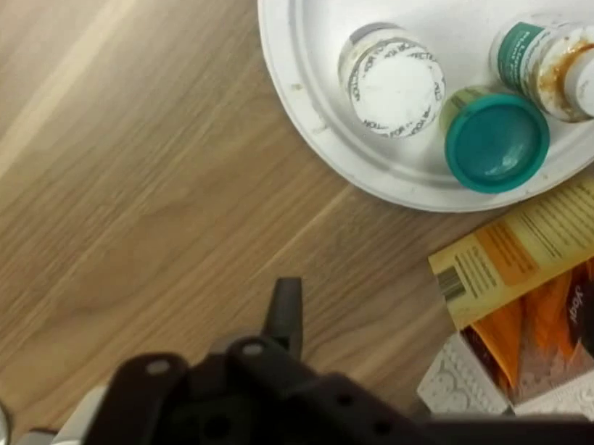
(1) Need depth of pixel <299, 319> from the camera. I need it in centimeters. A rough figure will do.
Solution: around 14cm
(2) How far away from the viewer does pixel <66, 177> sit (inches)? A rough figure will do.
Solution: around 13in
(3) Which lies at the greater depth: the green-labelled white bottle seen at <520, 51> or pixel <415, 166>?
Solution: pixel <415, 166>
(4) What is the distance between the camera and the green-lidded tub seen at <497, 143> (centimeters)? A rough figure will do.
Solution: around 26cm
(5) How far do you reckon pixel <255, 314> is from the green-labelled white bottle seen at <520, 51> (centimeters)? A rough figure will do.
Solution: around 23cm
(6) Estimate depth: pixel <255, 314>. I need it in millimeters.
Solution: around 369mm
